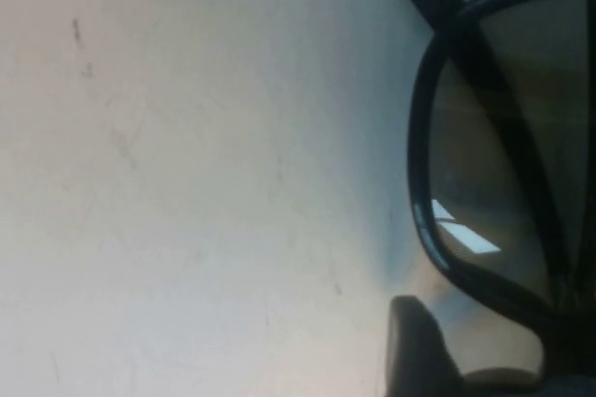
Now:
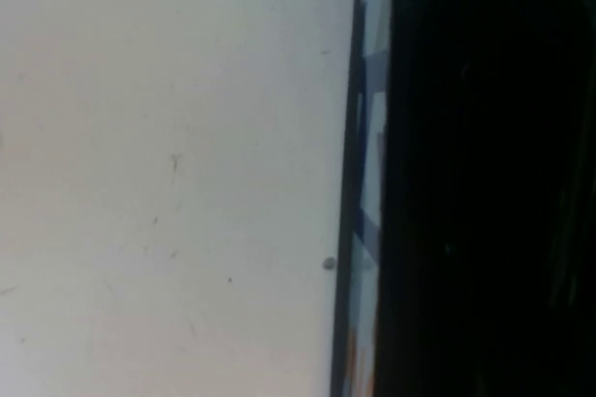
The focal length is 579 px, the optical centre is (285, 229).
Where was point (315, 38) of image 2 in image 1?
out of view
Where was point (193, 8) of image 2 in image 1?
out of view
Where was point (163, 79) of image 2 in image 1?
out of view
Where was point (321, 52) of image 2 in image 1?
out of view
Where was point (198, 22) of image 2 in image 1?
out of view
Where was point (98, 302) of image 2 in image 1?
out of view
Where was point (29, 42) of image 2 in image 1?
out of view
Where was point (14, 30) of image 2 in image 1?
out of view
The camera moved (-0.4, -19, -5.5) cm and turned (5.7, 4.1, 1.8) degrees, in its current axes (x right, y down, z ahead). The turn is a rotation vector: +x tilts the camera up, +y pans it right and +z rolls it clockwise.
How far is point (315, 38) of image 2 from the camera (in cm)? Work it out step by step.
Same point in image 1: out of view, so can't triangulate
Estimated depth ≈ 14.0 cm
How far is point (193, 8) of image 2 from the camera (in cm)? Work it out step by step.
Same point in image 1: out of view, so can't triangulate
Estimated depth ≈ 13.8 cm
